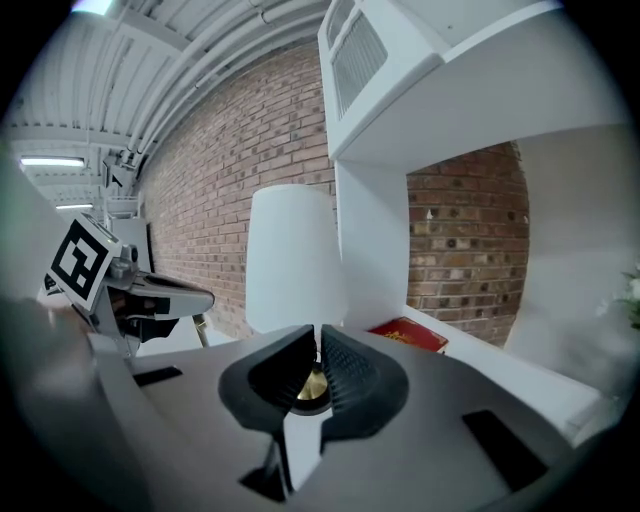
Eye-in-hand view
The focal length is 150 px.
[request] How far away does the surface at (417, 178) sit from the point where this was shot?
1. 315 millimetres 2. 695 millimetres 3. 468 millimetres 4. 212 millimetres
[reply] 3
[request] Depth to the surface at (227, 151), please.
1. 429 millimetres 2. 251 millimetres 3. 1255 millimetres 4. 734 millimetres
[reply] 4
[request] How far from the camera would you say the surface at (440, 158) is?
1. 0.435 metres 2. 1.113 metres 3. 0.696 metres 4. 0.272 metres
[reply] 4
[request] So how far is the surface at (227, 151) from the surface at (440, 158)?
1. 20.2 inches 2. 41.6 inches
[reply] 2
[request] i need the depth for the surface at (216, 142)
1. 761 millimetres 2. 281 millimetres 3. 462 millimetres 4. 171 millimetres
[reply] 1
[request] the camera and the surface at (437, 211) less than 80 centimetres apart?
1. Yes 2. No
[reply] 1
